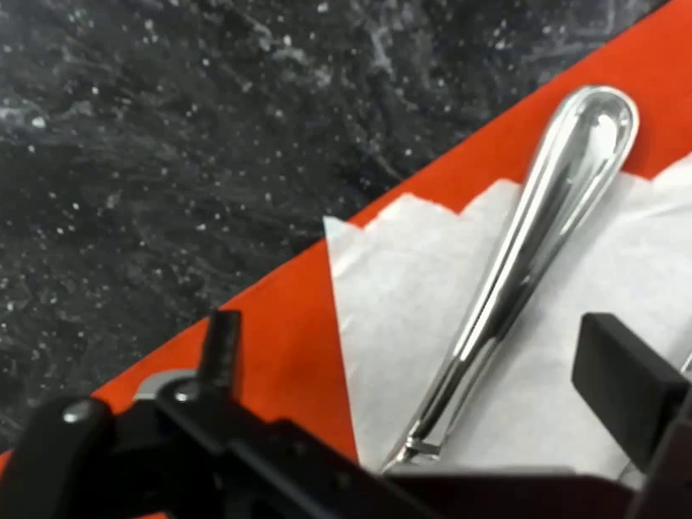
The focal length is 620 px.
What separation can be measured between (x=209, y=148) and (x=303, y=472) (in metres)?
0.103

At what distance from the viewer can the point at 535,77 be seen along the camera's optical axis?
167 mm

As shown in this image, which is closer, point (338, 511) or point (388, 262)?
point (338, 511)

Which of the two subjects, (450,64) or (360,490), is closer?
(360,490)

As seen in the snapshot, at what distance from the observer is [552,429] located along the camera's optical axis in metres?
0.179

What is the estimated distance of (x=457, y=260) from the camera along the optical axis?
0.561 ft

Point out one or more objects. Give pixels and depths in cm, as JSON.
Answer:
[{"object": "white sheet", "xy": [393, 303], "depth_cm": 17.2}, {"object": "silver knife", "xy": [516, 264], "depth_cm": 17.1}, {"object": "red napkin", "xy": [293, 337], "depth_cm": 17.2}]

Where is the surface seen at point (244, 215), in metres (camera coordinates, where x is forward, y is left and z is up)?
(0.167, 0.028, 0.012)

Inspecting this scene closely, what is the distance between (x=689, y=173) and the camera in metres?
0.172

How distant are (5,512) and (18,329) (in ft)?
0.325

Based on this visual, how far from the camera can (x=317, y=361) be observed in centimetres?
17.3

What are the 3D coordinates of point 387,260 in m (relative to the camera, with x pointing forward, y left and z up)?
(0.170, -0.011, 0.000)

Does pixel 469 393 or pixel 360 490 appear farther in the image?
pixel 469 393

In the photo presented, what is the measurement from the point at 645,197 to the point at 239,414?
0.126 meters

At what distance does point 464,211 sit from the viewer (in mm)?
170

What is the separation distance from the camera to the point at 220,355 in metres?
0.129

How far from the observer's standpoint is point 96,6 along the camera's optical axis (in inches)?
6.21

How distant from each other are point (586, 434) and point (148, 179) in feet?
0.463
